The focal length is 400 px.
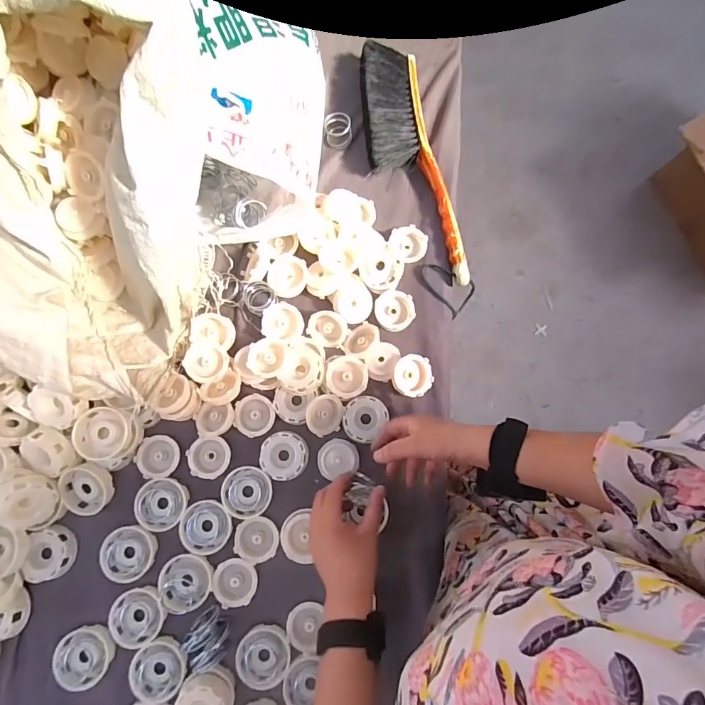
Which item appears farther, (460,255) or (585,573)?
(460,255)

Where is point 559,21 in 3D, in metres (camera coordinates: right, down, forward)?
(0.659, -1.052, 1.260)

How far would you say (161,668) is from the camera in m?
0.46

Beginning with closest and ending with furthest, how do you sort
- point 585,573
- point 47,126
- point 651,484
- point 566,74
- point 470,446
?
point 585,573
point 651,484
point 470,446
point 47,126
point 566,74

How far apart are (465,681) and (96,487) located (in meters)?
0.46

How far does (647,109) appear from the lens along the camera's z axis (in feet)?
3.75

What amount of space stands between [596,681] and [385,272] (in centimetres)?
44.9

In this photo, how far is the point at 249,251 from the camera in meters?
0.55

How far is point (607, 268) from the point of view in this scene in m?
1.08

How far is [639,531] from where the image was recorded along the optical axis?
28.3cm

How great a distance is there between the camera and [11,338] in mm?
395

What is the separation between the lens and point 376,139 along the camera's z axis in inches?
21.26

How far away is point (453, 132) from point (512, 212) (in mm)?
662

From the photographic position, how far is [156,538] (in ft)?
1.61

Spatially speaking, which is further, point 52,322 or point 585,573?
point 52,322

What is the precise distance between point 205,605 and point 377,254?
48.1 centimetres

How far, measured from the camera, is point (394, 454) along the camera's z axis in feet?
1.34

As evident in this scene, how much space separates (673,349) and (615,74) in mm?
844

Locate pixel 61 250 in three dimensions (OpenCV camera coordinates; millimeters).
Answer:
(-302, -106, 411)

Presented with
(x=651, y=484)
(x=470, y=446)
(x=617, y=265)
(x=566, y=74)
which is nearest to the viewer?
(x=651, y=484)

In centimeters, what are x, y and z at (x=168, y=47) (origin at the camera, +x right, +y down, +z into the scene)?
(-15.4, -25.7, 33.3)

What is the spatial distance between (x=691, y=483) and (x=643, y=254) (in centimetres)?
100.2

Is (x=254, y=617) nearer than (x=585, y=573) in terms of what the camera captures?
No
